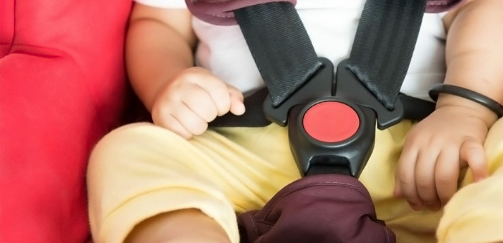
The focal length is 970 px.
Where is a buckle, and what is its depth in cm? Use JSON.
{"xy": [332, 122], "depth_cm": 51.4}
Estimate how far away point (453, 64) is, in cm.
54.1
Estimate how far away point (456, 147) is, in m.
0.486
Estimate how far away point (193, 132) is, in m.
0.524
